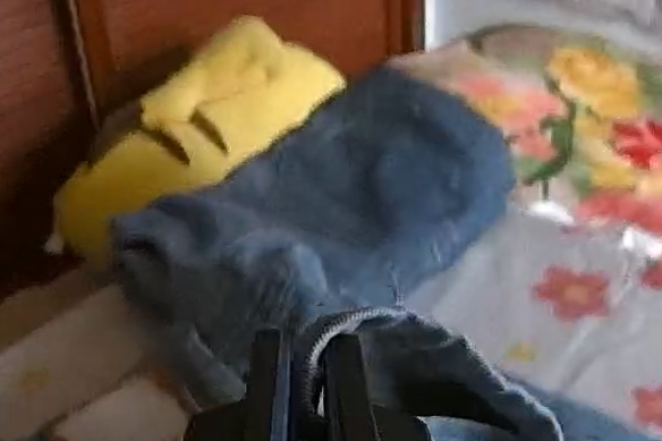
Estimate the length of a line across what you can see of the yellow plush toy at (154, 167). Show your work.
Real size ≈ 34.7 cm
Edge pixels: (66, 244), (296, 46)
Apparent size = √((296 - 66)² + (244 - 46)²) = 303 px
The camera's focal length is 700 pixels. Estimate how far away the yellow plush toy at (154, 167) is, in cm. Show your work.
Distance = focal length · real size / apparent size = 700 · 34.7 / 303 = 80.2 cm
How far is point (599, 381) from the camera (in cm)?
35.2
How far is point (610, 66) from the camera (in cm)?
127.9
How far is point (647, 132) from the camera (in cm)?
110.8
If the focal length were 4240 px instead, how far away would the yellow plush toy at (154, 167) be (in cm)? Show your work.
Distance = focal length · real size / apparent size = 4240 · 34.7 / 303 = 485.6 cm
